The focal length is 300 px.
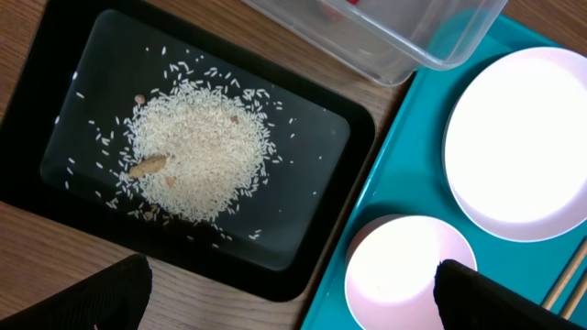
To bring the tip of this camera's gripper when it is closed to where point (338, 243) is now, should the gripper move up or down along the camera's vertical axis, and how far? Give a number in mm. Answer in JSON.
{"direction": "down", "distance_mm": 41}

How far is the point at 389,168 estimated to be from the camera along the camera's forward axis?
0.29 meters

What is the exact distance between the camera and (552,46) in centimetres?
29.1

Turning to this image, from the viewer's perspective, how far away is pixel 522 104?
0.960 feet

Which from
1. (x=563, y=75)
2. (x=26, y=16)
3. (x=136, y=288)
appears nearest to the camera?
(x=136, y=288)

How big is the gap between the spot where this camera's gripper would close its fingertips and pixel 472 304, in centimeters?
5.1

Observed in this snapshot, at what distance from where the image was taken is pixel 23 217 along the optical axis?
10.62 inches

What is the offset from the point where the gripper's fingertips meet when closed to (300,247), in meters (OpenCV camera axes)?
(0.007, 0.047, 0.199)

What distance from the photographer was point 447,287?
3.50 inches

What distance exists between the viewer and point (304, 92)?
27.3 centimetres

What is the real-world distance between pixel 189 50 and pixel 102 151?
12.0cm

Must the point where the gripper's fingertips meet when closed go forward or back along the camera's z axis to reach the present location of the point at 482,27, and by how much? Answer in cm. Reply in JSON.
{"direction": "forward", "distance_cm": 9.0}

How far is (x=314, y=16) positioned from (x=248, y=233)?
210 millimetres

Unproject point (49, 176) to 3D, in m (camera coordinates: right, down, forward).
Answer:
(-0.221, 0.010, 0.266)

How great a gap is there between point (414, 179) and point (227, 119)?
0.625ft

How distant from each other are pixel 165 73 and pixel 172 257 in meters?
0.16

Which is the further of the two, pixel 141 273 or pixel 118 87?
pixel 118 87

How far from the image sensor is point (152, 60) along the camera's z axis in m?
0.26

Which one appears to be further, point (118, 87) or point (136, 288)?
point (118, 87)

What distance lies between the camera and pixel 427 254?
0.29 meters

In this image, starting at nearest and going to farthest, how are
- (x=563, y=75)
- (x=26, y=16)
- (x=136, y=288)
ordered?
1. (x=136, y=288)
2. (x=26, y=16)
3. (x=563, y=75)

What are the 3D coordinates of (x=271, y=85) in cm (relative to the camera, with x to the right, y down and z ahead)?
(-2.2, -7.4, 27.5)

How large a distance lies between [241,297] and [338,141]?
18.3 cm

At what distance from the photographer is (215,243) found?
0.29 meters

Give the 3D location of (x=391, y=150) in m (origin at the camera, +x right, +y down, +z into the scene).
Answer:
(0.094, -0.015, 0.290)

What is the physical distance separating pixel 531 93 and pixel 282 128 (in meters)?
0.25

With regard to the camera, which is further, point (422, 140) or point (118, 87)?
point (422, 140)
